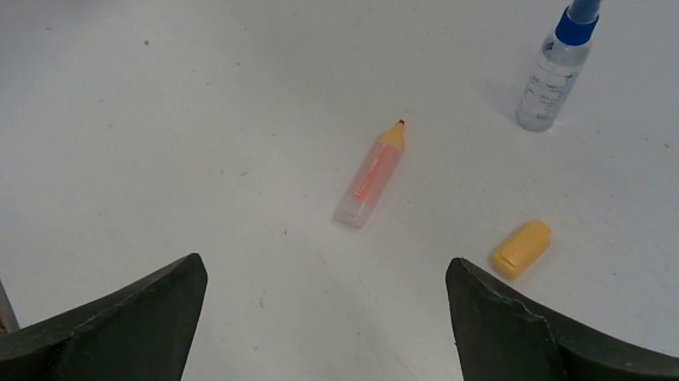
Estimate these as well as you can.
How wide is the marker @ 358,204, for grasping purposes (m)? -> 0.024 m
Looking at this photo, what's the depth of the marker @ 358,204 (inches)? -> 14.0 in
